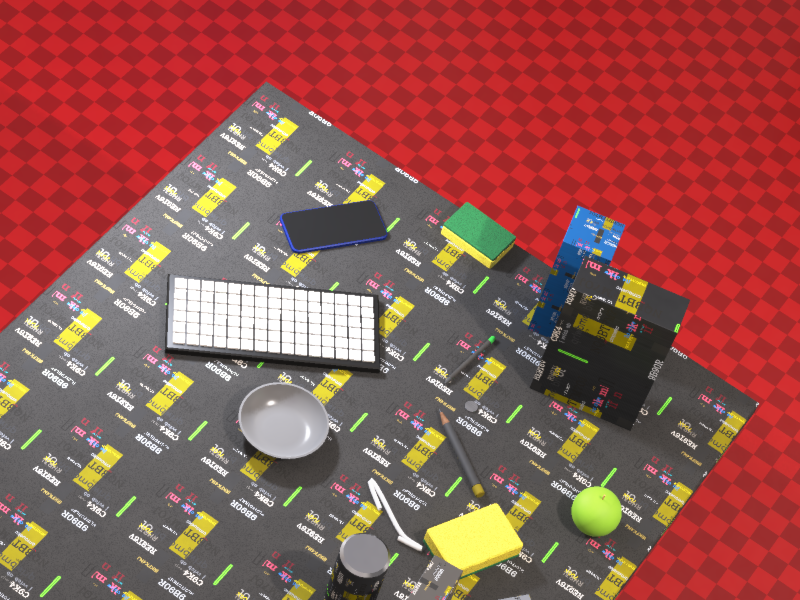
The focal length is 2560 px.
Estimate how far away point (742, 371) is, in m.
4.743
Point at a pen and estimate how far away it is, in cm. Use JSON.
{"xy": [470, 359], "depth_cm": 362.1}
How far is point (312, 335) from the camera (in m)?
3.580
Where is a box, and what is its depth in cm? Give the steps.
Location: (609, 343)
Endpoints: (557, 321), (660, 365)
Apparent span = √((660 - 557)² + (365 - 321)²) = 112 px
Real span ≈ 15.2 cm
Distance = focal length · real span / apparent span = 2560 · 15.2 / 112 = 347.4 cm
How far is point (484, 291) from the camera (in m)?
3.710
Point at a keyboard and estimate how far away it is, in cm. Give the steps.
Location: (272, 324)
Endpoints: (166, 313), (379, 333)
Apparent span = √((379 - 166)² + (333 - 313)²) = 214 px
Real span ≈ 30.1 cm
Distance = focal length · real span / apparent span = 2560 · 30.1 / 214 = 360.1 cm
